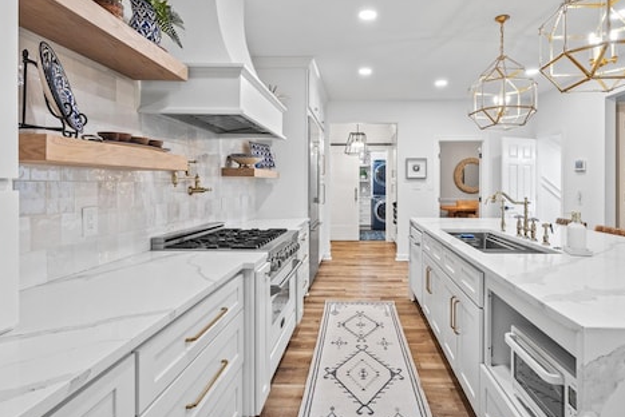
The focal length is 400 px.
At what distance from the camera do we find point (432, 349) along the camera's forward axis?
292cm

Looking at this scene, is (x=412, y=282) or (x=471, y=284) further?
(x=412, y=282)

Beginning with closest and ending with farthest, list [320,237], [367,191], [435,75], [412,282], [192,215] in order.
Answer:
[192,215] < [412,282] < [435,75] < [320,237] < [367,191]

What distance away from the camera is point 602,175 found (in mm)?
4520

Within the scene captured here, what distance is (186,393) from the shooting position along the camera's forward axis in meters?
1.36

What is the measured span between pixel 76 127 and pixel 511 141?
20.0 ft

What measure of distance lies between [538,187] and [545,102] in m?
1.38

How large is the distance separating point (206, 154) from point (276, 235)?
855mm

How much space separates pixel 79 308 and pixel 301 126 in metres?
3.46

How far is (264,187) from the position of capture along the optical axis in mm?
4461

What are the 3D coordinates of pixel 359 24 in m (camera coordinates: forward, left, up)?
(3.36, -0.42, 1.62)

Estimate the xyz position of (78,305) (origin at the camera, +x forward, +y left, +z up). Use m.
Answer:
(1.26, 0.68, -0.28)

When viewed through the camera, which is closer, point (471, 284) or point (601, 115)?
point (471, 284)

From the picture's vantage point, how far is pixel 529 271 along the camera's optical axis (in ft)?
5.21

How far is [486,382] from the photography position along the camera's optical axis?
1.75 m

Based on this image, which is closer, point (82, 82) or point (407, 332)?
point (82, 82)

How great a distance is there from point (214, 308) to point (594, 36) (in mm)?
1925

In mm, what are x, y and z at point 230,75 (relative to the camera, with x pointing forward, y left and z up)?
(2157, 436, 730)

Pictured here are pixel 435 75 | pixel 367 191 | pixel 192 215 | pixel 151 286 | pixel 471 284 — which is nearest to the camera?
pixel 151 286

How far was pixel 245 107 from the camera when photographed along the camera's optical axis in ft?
7.33

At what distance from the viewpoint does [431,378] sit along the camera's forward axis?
250cm

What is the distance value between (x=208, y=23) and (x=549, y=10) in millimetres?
2664

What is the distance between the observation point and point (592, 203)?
472 cm
